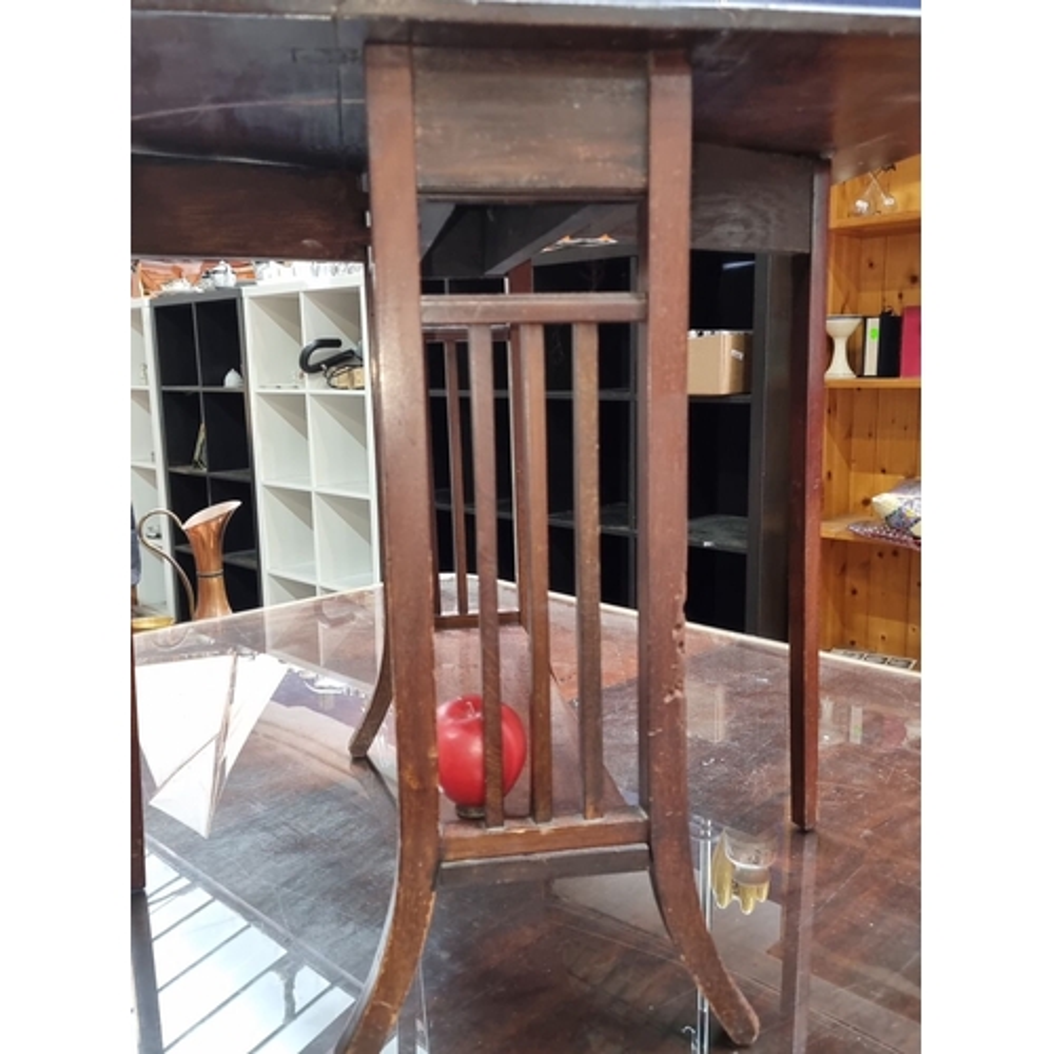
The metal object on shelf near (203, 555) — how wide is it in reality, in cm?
Around 16 centimeters, I'd say.
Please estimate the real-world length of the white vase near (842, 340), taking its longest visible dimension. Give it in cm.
It measures roughly 18 centimeters.
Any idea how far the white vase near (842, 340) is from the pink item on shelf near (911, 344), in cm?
Just about 20 centimeters.
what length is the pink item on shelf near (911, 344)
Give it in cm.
around 18 centimeters
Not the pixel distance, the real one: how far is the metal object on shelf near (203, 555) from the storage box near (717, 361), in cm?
Estimated: 152 centimeters.
